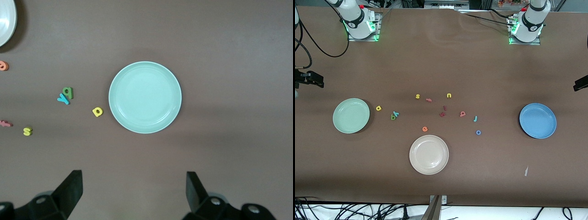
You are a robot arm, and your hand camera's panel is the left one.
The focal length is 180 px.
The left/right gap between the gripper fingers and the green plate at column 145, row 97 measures 0.3 inches to the right.
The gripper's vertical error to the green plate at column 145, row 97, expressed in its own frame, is 2.3 inches up.
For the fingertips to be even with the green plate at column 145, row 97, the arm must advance 13.7 inches.
